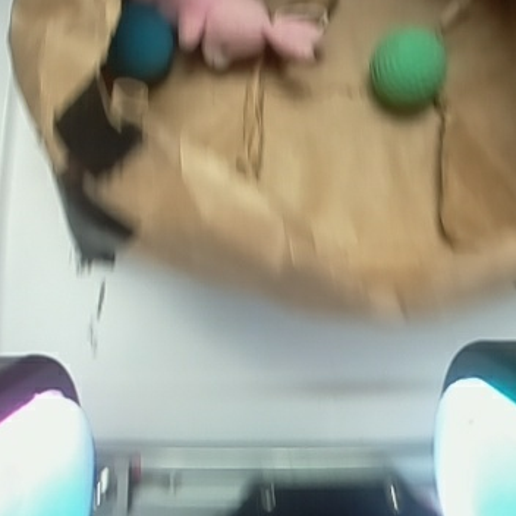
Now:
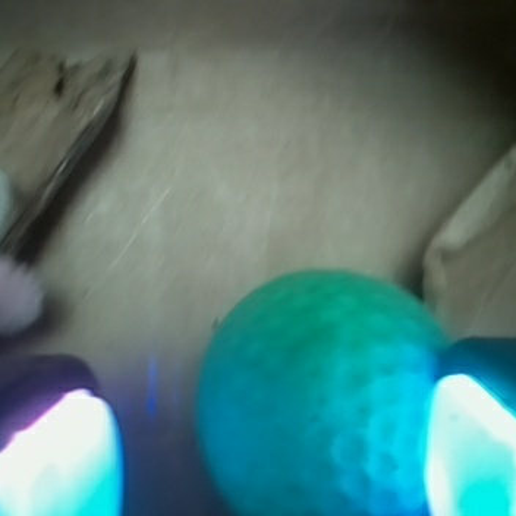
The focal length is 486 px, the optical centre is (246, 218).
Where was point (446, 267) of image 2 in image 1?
[442, 36]
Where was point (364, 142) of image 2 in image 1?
[417, 7]
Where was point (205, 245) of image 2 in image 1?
[365, 39]
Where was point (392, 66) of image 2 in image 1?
out of view
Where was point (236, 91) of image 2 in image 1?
out of view
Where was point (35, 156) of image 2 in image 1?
[321, 6]
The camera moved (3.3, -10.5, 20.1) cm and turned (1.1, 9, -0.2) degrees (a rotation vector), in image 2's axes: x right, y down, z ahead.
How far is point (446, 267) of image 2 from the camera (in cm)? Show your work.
In image 1: (442, 36)
Lens distortion: small
Without the rotation = (442, 36) rotated by (-1.1, -9, 0.2) degrees = (357, 56)
Parallax in y = 56 − 267 = -211 px
Pixels from centre = 56 − 218 = -162 px
Depth = (focal length × move down − pixels from centre × move ahead) ÷ parallax = (486 × (-10.5) − (-162) × 20.1) ÷ (-211) = (-5103 − (-3256.2)) ÷ (-211) = -1846.8 ÷ (-211) = 8.8 cm
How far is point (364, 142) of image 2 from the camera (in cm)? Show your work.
In image 1: (417, 7)
Lens distortion: too large to triangulate
Depth ≈ 9.7 cm
